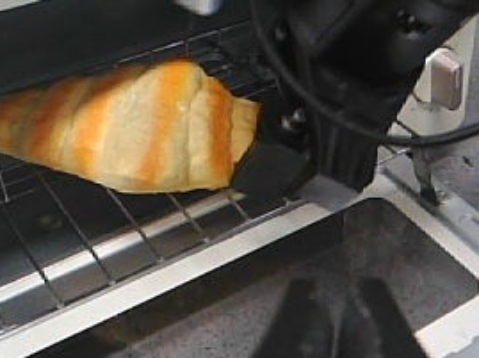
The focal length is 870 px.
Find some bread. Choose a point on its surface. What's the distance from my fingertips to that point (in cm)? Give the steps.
Where the fingertips would meet: pixel (333, 342), depth ≈ 11.6 cm
Bread: pixel (134, 129), depth ≈ 39.8 cm
Forward = object depth − fingertip depth = 39.8 − 11.6 = 28.2 cm
Right of the fingertips ≈ -9.1 cm
Down from the fingertips ≈ -1.7 cm
Straight-line distance = √(forward² + right² + down²) = √(28.2² + (-9.1)² + (-1.7)²) = 29.7 cm
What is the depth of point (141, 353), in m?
0.432
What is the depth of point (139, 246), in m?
0.432
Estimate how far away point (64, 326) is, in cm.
39.7
